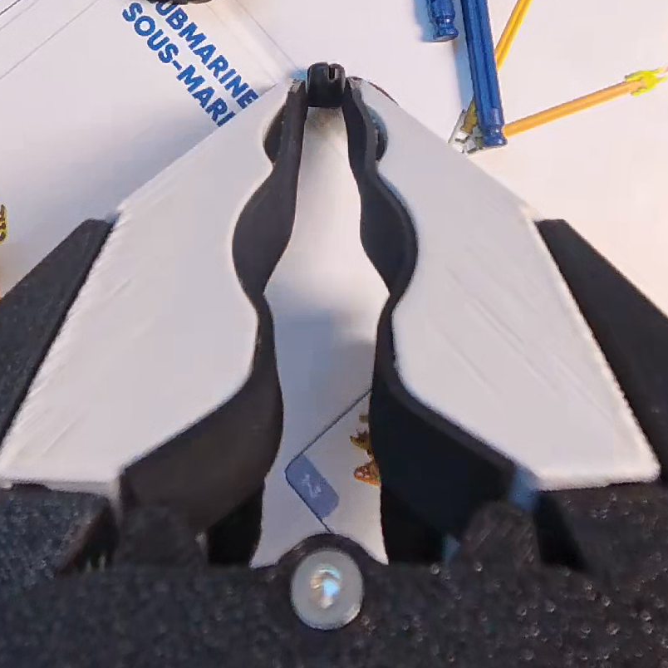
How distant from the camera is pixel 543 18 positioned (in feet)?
0.48

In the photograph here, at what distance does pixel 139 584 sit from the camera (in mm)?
59

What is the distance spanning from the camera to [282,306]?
0.16 m

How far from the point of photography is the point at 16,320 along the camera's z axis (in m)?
0.08

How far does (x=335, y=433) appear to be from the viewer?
16.1cm

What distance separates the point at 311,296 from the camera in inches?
6.13
